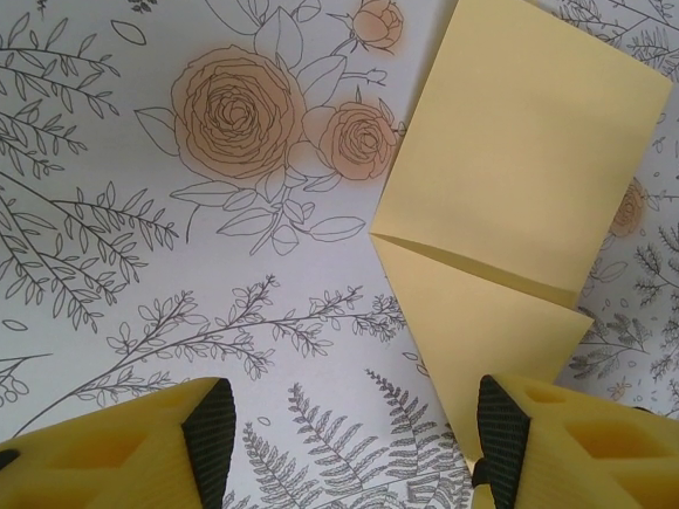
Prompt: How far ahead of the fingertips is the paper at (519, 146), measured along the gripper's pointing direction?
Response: Estimated 109 millimeters.

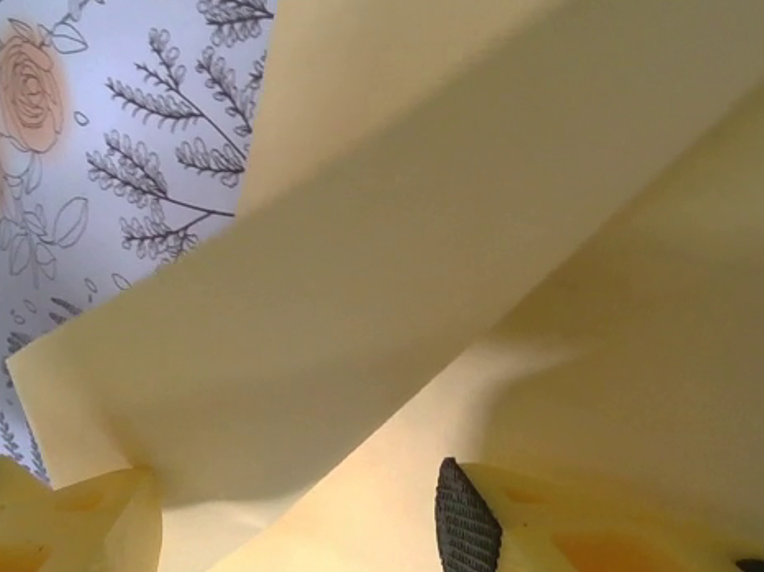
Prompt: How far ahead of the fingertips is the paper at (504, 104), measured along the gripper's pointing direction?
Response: Estimated 8 millimeters.

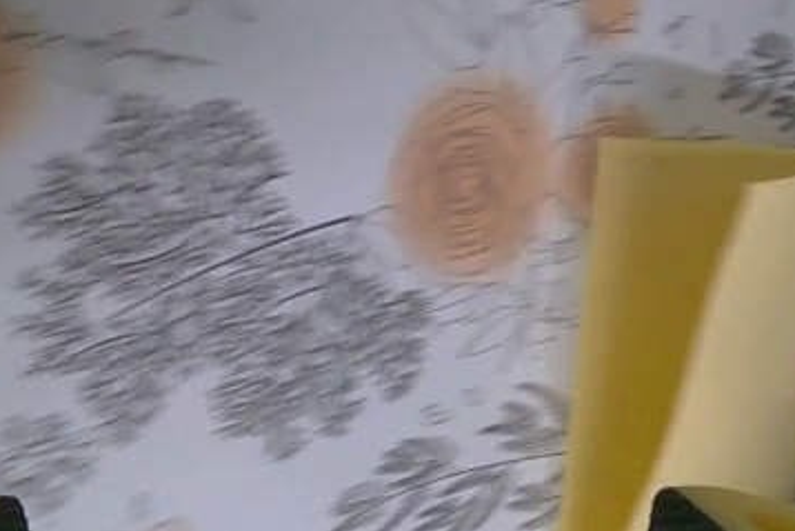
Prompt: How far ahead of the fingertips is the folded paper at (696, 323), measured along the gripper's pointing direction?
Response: Estimated 90 millimeters.

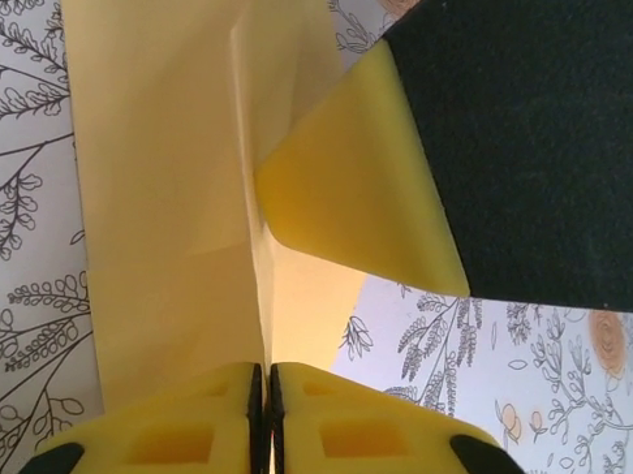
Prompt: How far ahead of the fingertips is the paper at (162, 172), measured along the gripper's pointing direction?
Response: Estimated 44 millimeters.

